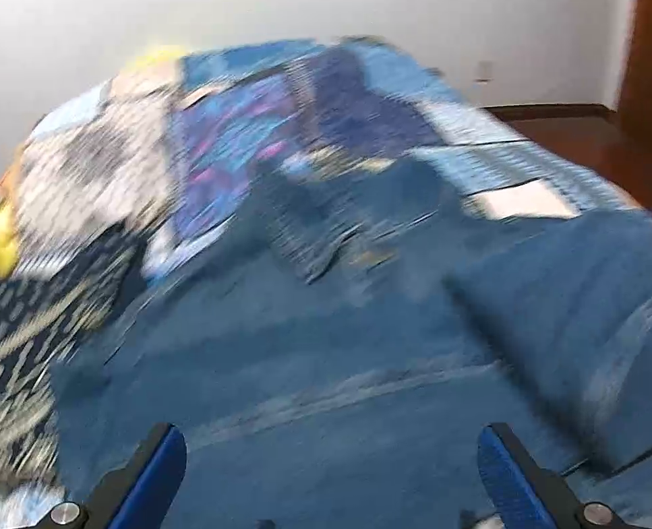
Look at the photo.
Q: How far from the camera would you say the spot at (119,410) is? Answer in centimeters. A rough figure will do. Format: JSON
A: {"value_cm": 25}
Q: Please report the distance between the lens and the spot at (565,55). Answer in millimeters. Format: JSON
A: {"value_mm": 1586}
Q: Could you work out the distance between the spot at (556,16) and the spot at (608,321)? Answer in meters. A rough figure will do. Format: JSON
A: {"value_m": 1.92}
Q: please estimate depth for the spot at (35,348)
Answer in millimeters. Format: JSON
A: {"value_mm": 309}
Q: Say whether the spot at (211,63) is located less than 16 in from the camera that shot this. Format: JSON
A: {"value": false}
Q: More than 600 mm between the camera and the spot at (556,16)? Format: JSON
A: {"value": true}
